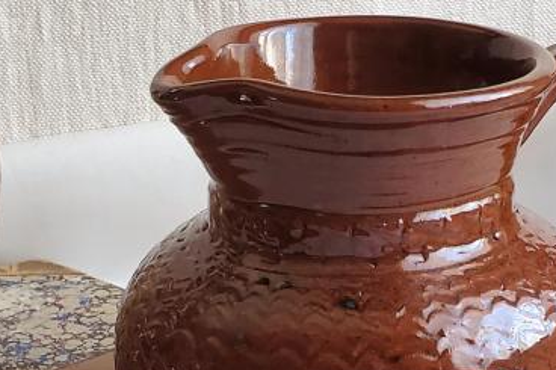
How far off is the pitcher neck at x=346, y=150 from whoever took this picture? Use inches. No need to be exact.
24 in
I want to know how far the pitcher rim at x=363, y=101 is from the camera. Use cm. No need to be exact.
60 cm
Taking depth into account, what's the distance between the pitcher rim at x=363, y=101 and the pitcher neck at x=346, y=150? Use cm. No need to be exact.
2 cm
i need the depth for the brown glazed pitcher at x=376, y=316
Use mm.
629 mm
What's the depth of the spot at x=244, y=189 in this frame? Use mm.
643 mm
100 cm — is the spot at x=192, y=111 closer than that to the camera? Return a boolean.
true
